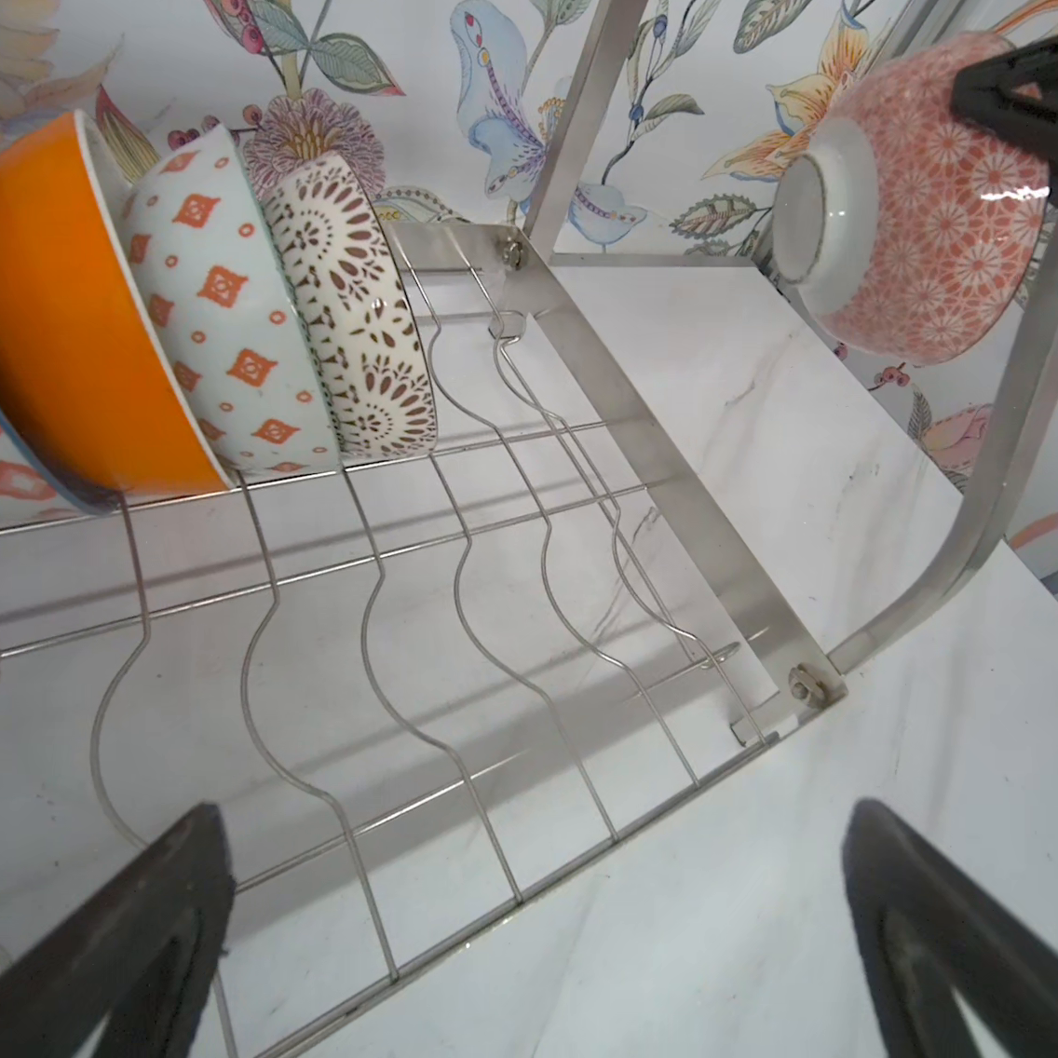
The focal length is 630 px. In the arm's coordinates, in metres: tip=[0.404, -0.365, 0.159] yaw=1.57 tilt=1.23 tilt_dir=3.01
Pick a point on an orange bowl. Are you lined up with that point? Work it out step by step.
Orange bowl: at (42, 303)
Spot straight below the gripper: (382, 974)
Error right in the picture ≈ -0.122 m
Error up in the picture ≈ 0.109 m
Picture right, in the arm's axes = (cos(yaw), sin(yaw)) = (cos(1.57), sin(1.57)) = (0.001, 1.000)
Picture up, in the arm's axes = (-sin(yaw), cos(yaw)) = (-1.000, 0.001)
Move = error right · picture right + error up · picture up = -0.122 · (0.001, 1.000) + 0.109 · (-1.000, 0.001) = (-0.109, -0.122) m
Goal = tip + move = (0.404, -0.365) + (-0.109, -0.122) = (0.295, -0.487) m
Distance to move = √((-0.109)² + (-0.122)²) = 0.164 m
Lined up (within 0.02 m)? 0.164 ≥ 0.02, so no
